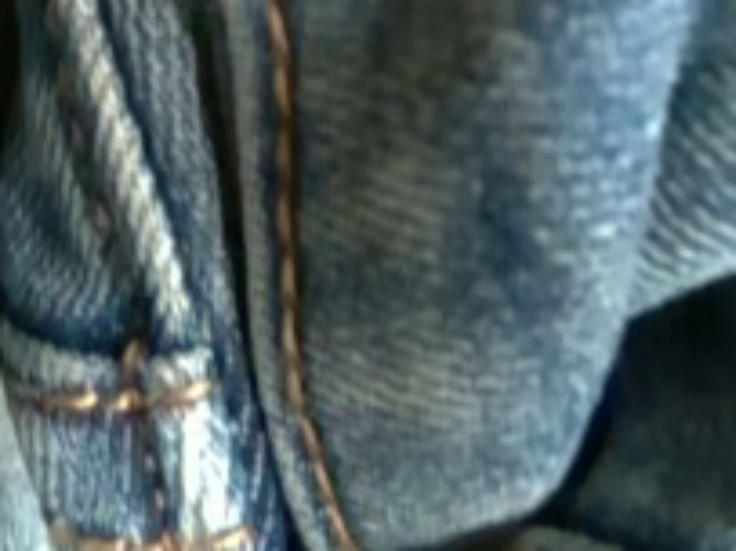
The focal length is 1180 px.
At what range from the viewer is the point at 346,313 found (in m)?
0.09

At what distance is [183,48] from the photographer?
0.265 ft

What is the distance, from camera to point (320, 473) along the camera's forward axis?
0.307ft

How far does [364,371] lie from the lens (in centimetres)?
8.8

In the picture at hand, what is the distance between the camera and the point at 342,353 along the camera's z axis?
0.09 metres

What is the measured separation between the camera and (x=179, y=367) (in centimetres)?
8.7

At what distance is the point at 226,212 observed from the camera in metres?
0.09
